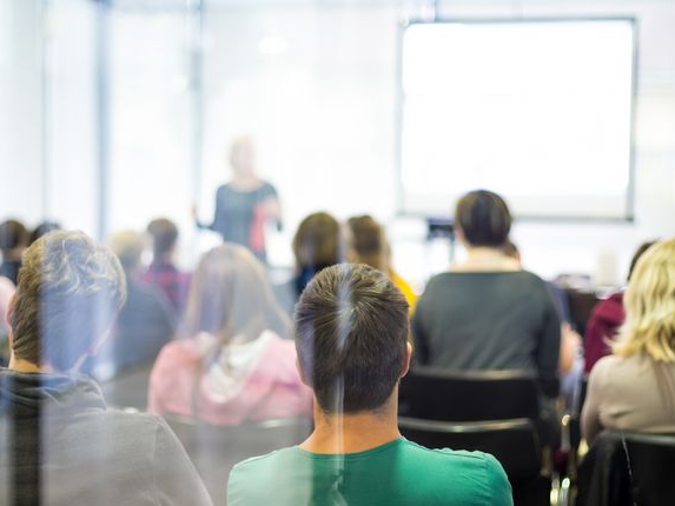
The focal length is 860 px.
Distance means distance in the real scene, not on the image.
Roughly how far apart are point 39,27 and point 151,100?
6.74 feet

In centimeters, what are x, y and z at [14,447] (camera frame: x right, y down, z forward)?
(-54, 33, 142)

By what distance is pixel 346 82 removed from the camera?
5.55 metres

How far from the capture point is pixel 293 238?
2.70m

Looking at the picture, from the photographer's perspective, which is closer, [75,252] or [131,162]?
[75,252]

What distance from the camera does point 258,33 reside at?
5684mm

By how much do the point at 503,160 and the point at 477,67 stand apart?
0.55 metres

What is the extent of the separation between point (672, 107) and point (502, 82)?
1.14 metres

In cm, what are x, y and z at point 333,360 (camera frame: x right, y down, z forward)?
(0, 15, 116)

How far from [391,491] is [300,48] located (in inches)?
191

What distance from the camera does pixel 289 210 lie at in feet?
18.0

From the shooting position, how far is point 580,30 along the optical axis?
4766 mm

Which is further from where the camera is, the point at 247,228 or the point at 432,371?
the point at 247,228

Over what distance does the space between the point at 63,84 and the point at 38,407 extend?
3836 mm

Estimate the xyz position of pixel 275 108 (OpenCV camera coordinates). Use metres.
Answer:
(-0.42, -0.98, 5.78)

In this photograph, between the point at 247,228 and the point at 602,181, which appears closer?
the point at 247,228

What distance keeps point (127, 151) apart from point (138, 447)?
4.62 metres

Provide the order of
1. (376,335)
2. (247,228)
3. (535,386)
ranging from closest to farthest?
(376,335)
(535,386)
(247,228)

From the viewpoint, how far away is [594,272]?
5079 mm

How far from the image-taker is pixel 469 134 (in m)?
4.84

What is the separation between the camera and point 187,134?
5738mm

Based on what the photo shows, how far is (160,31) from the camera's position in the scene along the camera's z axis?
5.71 metres

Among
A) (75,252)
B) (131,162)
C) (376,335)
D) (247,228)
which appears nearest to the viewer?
(376,335)
